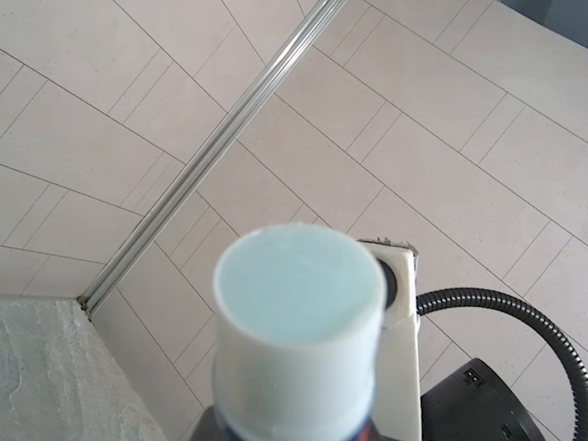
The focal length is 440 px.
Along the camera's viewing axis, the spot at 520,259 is 72.1 cm out.
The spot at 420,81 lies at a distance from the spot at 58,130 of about 62.3 cm.
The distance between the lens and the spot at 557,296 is 69.9 cm.
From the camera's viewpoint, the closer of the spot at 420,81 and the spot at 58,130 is the spot at 58,130.
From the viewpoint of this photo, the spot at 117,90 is 65.0 cm away.
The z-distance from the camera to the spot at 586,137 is 71.9 cm.
